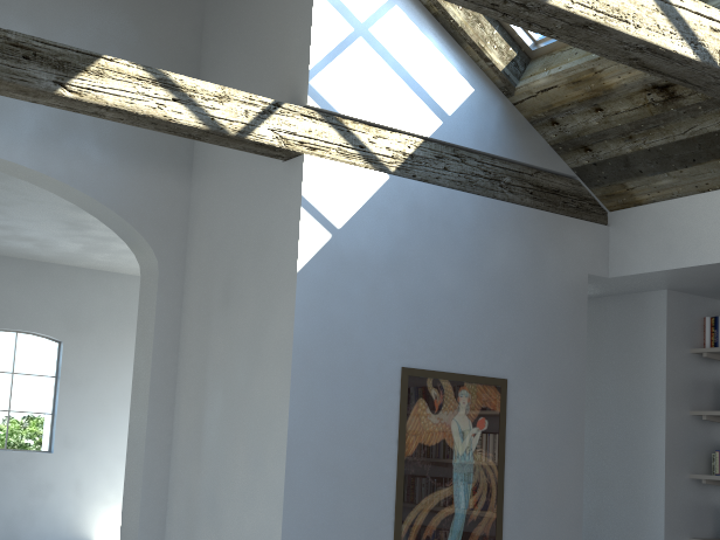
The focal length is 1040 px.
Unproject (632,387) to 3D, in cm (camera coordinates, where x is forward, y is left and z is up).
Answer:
(679, -176, -76)

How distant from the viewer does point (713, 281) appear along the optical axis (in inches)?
249

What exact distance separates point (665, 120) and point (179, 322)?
2.92m

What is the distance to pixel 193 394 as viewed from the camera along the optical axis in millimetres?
5808

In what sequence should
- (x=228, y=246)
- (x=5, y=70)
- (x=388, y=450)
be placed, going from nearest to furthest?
(x=5, y=70), (x=388, y=450), (x=228, y=246)

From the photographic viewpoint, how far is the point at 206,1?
641 centimetres

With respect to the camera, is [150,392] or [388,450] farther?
[150,392]

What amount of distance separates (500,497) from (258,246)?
6.23 ft

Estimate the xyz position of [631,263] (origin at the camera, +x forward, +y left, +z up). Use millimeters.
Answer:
(6258, -1605, 35)

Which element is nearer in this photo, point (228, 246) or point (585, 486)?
point (228, 246)

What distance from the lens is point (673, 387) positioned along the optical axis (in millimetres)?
6624

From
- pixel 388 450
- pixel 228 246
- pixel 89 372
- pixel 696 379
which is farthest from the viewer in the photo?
pixel 89 372

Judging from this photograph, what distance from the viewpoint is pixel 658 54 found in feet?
12.5

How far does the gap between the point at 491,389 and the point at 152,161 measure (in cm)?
236

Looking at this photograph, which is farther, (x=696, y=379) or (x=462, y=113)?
(x=696, y=379)

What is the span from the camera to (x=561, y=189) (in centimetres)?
626

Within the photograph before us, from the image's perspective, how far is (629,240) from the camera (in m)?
6.30

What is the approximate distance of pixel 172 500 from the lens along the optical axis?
5.84 metres

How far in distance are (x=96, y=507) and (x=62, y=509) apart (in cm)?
38

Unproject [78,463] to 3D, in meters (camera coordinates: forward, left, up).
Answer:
(10.84, 3.00, -2.06)

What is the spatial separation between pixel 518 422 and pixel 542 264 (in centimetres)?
93

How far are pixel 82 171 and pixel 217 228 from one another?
84 centimetres

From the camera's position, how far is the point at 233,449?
17.5 ft
